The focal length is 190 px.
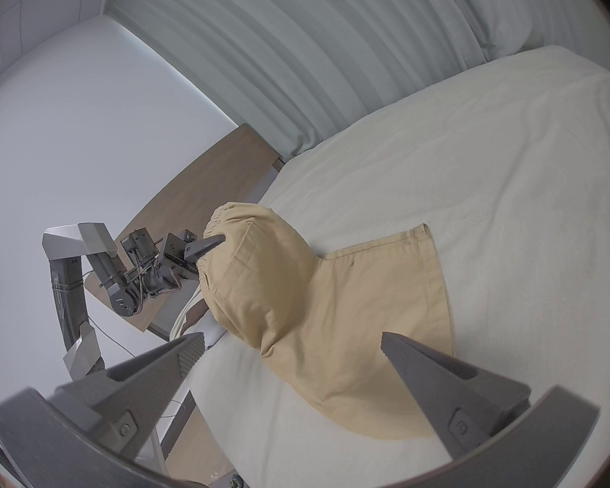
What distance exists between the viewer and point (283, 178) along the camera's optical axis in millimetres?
1182

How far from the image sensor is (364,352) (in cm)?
22.1

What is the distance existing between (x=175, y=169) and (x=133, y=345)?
103.0 centimetres

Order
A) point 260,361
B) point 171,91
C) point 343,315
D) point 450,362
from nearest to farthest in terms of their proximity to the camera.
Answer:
1. point 450,362
2. point 343,315
3. point 260,361
4. point 171,91

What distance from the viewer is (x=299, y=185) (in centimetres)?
86.5

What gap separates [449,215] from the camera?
0.258 meters

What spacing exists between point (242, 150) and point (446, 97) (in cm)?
124.5

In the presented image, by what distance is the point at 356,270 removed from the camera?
310 mm

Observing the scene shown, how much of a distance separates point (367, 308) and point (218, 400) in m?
0.363

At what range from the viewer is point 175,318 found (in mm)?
843

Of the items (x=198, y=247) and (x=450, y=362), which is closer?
(x=450, y=362)

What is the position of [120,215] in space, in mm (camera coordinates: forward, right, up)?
(752, -984, 148)

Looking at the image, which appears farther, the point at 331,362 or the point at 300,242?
the point at 300,242

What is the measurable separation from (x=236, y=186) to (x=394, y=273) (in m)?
1.177

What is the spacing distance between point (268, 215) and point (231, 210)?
0.200 feet

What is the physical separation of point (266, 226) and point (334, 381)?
0.809ft

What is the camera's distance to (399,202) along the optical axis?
14.20 inches

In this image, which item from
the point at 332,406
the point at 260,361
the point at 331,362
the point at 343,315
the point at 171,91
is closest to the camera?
the point at 332,406

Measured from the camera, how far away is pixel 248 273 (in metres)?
0.260

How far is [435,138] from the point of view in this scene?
40.4cm

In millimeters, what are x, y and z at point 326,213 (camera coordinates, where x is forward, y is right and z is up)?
(530, 61, 84)

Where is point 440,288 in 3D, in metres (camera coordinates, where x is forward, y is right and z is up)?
(0.208, 0.169, -0.055)

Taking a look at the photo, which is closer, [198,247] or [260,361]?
[198,247]
